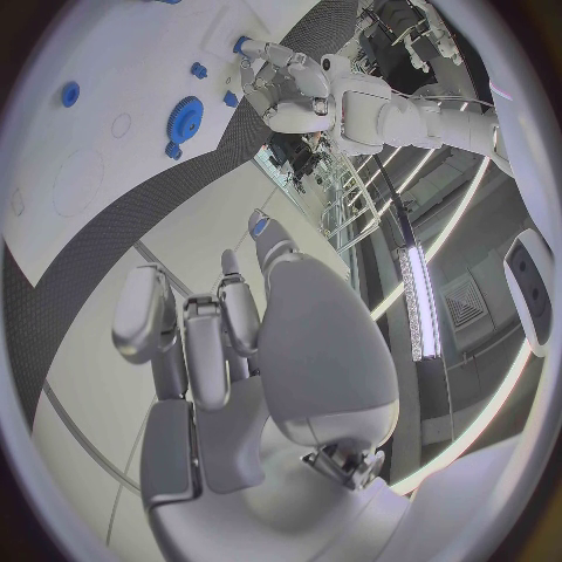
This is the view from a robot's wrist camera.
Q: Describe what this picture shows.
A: A fisheye view shows a grey robotic hand in the foreground, with another robotic hand and arm reaching toward blue plastic parts on a white surface.
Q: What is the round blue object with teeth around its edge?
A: It is a gear.
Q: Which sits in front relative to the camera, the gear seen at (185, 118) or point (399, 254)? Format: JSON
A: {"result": "gear seen at (185, 118)"}
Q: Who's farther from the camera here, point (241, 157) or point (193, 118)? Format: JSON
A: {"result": "point (241, 157)"}
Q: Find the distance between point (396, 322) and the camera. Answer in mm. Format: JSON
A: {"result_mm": 1917}
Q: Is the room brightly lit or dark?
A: The room is brightly lit, with glowing strip lights in view.
